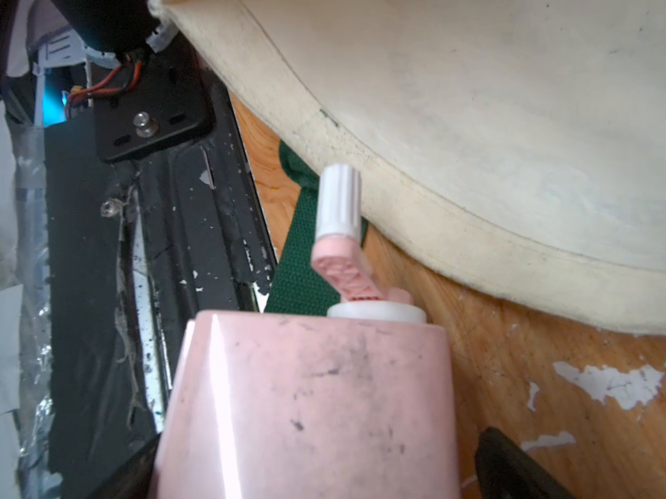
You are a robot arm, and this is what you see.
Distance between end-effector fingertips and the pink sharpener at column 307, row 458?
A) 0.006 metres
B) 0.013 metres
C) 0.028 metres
C
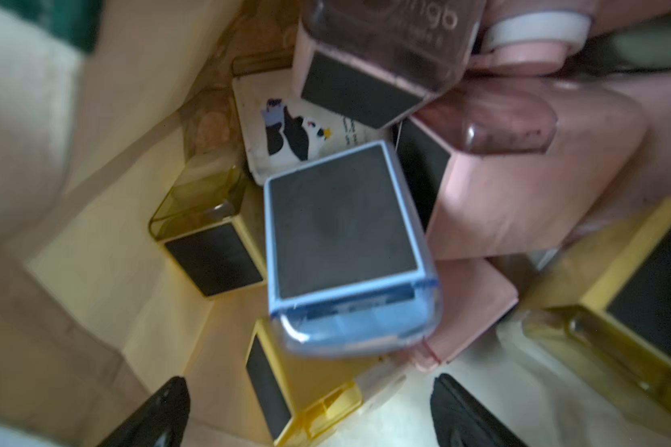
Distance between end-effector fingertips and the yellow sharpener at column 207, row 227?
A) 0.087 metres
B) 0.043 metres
A
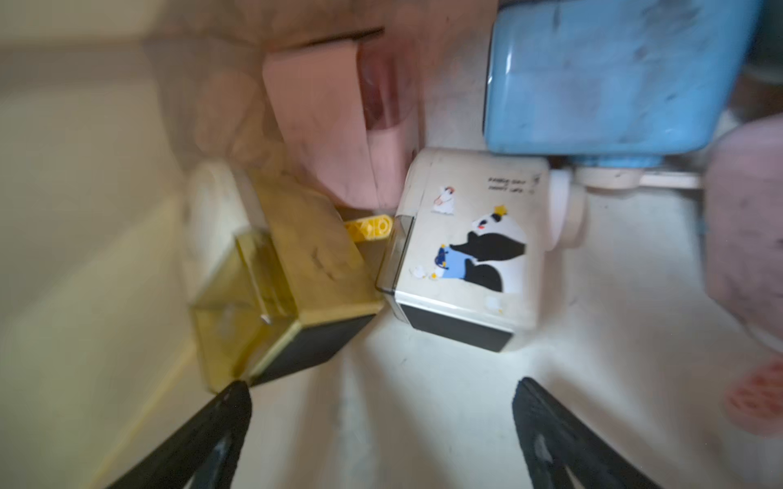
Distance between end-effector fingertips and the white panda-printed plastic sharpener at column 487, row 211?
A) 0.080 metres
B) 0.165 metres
A
